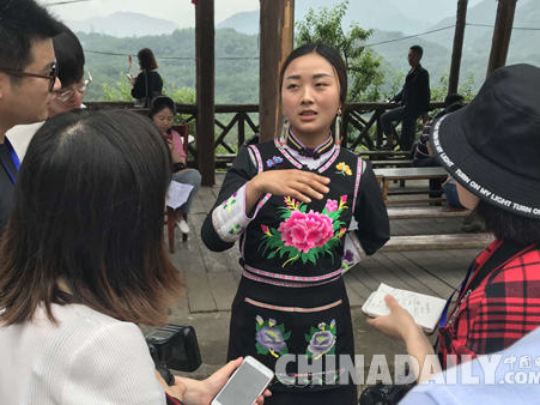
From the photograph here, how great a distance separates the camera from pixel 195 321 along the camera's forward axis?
319 cm

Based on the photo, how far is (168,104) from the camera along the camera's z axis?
4737 mm

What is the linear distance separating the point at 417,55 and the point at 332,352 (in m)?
7.91

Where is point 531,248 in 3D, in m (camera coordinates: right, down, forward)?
(0.60, 0.11, 1.13)

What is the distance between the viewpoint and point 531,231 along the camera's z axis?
112cm

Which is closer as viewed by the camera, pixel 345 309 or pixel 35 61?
pixel 35 61

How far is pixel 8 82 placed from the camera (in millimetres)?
1239

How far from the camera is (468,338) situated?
1.09 m

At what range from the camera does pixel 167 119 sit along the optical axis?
15.5 ft

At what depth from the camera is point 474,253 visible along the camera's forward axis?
15.9ft

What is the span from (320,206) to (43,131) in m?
1.05

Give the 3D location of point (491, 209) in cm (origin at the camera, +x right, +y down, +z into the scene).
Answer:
(53, 2, 118)

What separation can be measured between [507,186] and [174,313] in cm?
261

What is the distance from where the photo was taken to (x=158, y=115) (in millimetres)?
4716

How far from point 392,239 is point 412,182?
3.77m

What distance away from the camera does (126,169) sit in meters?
0.84

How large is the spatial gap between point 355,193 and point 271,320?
561mm

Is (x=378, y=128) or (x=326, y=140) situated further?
(x=378, y=128)

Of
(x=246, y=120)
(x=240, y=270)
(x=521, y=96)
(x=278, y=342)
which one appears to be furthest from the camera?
(x=246, y=120)

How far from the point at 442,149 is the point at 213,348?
2143mm

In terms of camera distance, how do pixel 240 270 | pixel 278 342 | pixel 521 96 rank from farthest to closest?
pixel 240 270, pixel 278 342, pixel 521 96

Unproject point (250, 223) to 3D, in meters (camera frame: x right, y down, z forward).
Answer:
(-0.07, 0.08, 1.73)

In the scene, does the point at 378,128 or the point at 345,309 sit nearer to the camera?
the point at 345,309
